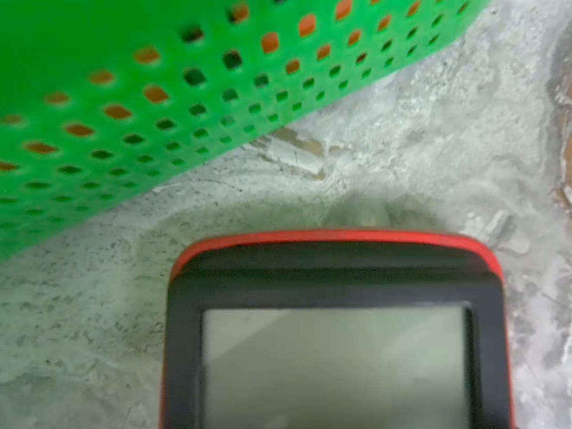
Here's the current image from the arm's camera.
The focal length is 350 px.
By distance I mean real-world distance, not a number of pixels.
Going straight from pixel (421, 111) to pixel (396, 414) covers 0.091 m.
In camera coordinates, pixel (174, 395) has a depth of 0.076 m.
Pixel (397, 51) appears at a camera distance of 0.099 m.
